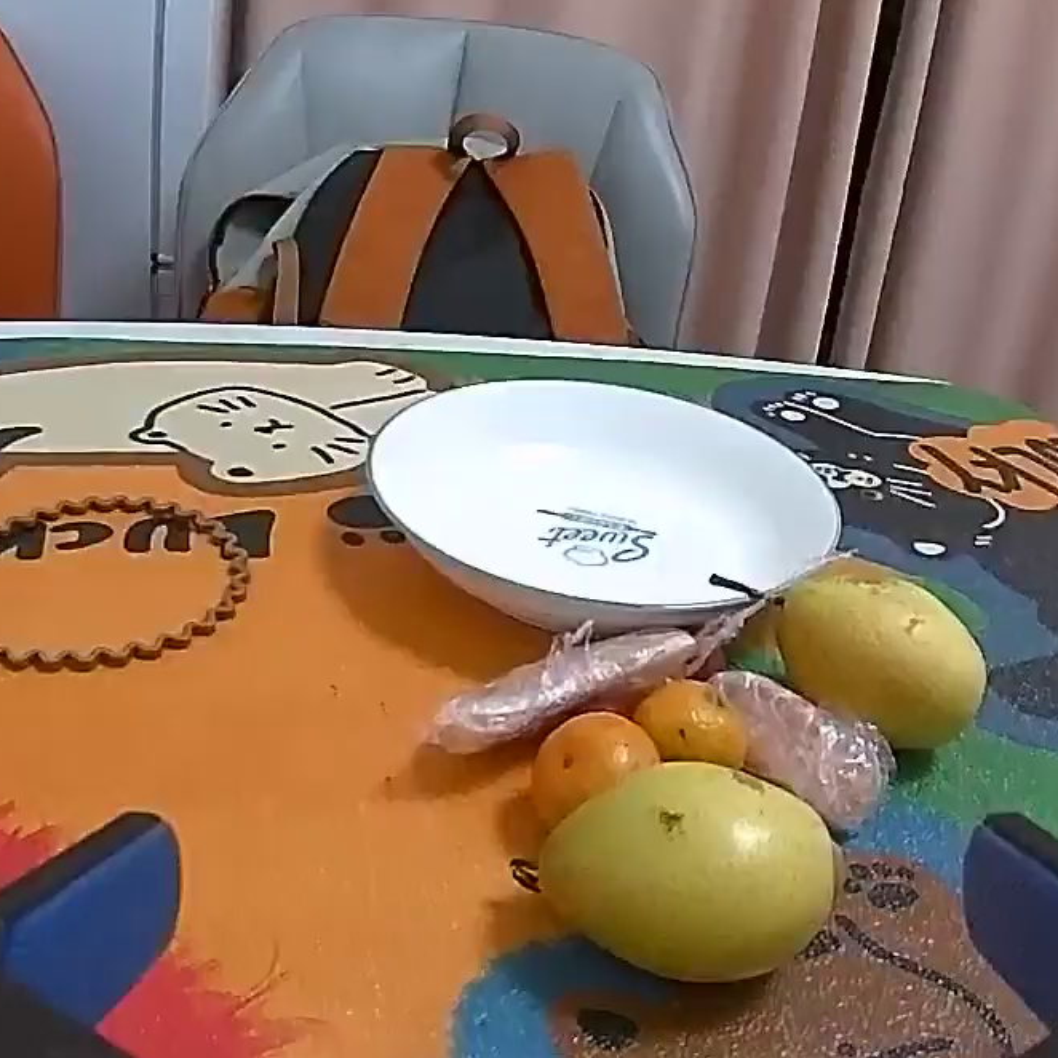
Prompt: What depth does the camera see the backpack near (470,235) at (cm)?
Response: 98.6

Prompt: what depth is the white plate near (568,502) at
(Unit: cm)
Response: 56.5

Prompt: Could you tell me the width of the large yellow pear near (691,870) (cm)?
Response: 7.6

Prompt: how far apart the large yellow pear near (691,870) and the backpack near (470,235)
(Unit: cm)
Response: 77.2

